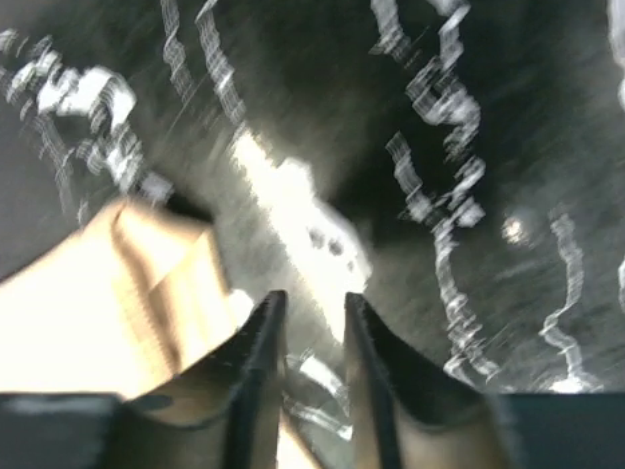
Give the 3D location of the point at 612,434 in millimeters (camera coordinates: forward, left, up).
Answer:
(32, -19, -13)

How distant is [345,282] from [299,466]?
0.095m

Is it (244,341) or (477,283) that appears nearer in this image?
(244,341)

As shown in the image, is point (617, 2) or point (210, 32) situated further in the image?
point (210, 32)

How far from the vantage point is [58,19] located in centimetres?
15.1

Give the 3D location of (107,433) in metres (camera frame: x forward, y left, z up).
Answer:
(0.037, 0.015, -0.014)

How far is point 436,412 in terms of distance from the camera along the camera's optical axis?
0.069 m

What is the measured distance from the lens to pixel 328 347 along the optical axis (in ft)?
0.606

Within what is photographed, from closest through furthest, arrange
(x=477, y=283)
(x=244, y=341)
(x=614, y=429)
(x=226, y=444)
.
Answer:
(x=614, y=429), (x=226, y=444), (x=244, y=341), (x=477, y=283)

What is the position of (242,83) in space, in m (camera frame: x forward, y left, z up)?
(0.148, 0.020, 0.042)

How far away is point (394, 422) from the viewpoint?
0.065 metres

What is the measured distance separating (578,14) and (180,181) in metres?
0.119

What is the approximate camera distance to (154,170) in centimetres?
16.8

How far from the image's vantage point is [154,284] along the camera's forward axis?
174 mm

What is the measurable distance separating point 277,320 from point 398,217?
5.0 centimetres

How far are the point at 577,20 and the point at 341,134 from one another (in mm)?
64

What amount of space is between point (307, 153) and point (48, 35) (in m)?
0.084

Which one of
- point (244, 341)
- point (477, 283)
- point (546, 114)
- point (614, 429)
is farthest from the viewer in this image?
point (477, 283)

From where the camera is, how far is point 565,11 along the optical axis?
0.399ft

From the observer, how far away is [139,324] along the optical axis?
18.5 cm

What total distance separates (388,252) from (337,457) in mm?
98

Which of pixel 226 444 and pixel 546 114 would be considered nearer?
pixel 226 444

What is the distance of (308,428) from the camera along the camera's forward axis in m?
0.206
